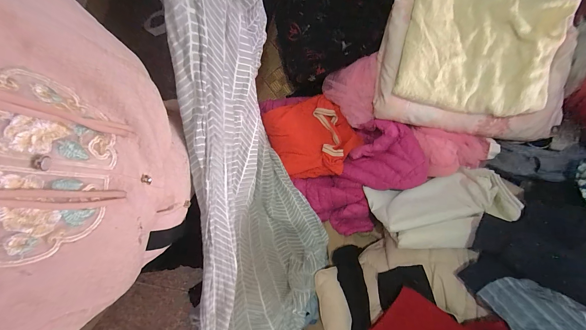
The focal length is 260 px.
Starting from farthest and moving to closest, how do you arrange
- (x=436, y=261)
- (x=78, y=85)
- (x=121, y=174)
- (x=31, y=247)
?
1. (x=436, y=261)
2. (x=121, y=174)
3. (x=78, y=85)
4. (x=31, y=247)

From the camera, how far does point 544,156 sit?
65.4 cm

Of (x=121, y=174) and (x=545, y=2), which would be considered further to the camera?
(x=545, y=2)

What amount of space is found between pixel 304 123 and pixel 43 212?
658mm

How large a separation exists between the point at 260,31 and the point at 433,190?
606mm

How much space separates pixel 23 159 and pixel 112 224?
84 mm

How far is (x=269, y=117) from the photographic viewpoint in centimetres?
78.1

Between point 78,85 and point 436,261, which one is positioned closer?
point 78,85

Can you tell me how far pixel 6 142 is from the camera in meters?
0.167

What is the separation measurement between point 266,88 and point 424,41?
507 millimetres

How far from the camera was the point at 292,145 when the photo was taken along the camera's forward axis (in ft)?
2.506

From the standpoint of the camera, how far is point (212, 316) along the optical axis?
435mm

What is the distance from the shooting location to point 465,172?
2.186 ft

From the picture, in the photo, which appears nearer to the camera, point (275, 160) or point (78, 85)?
point (78, 85)

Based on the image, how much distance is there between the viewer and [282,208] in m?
0.741

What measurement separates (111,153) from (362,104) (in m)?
0.644

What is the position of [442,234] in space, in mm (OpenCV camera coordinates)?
(341, 159, 585)

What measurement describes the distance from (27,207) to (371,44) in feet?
2.571

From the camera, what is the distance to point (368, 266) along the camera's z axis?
2.123ft

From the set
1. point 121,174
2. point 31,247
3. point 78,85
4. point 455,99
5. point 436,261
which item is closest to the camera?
point 31,247

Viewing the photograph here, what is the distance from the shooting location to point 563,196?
0.624 m

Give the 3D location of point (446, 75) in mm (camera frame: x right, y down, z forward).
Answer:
(374, -217, 627)

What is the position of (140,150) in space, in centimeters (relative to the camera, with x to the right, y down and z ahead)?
(-15.5, -1.5, 26.2)
